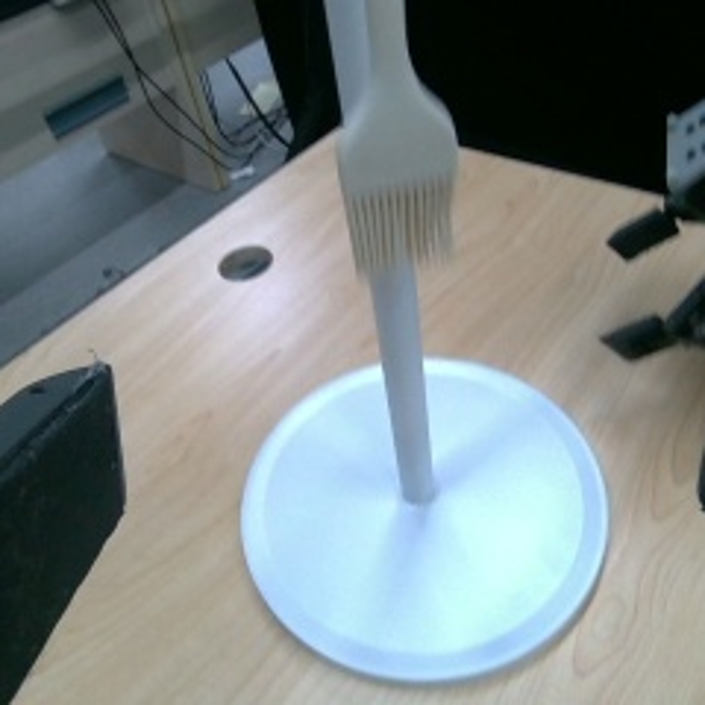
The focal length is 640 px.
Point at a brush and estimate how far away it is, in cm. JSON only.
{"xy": [398, 139], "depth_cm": 14.8}
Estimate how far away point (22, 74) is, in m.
1.35
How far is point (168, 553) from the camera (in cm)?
37.5
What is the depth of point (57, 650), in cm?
34.3
